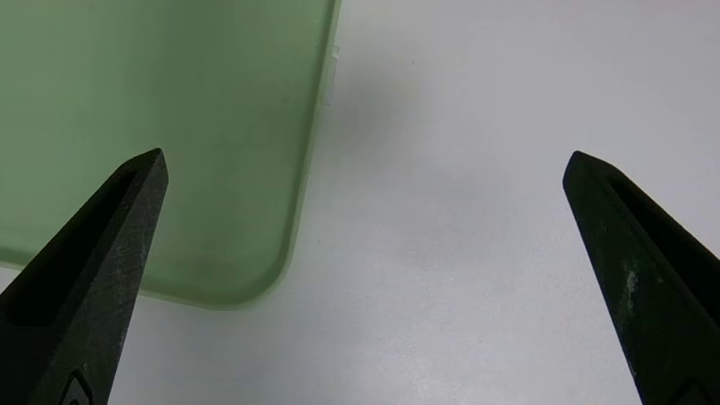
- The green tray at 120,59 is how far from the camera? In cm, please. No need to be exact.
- Around 26 centimeters
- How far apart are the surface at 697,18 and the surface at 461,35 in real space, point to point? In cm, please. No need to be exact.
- Around 12 centimeters
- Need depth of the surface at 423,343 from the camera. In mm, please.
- Around 271 millimeters
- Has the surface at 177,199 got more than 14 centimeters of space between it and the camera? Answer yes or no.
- Yes
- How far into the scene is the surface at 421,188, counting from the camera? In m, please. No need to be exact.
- Around 0.27 meters
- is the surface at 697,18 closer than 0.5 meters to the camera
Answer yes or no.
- Yes
